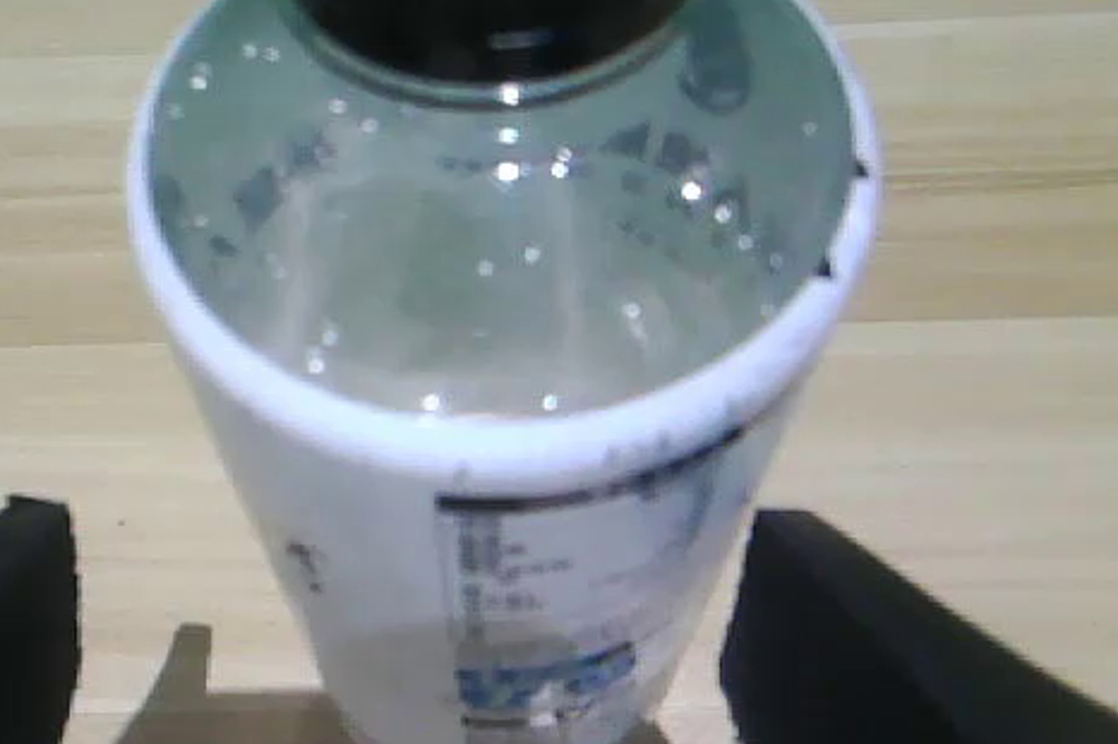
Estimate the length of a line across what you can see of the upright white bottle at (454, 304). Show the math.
Real span ≈ 5.4 cm
Endpoints: (157, 304), (843, 304)
Apparent span = 843 - 157 = 686 px
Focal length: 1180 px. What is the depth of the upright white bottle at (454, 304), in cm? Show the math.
Depth = focal length * real span / apparent span = 1180 * 5.4 / 686 = 9.3 cm
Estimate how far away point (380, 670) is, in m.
0.139
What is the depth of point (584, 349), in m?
0.085
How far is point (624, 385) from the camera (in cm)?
8.5
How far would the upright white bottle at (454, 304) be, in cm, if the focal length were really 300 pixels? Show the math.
Depth = focal length * real span / apparent span = 300 * 5.4 / 686 = 2.4 cm
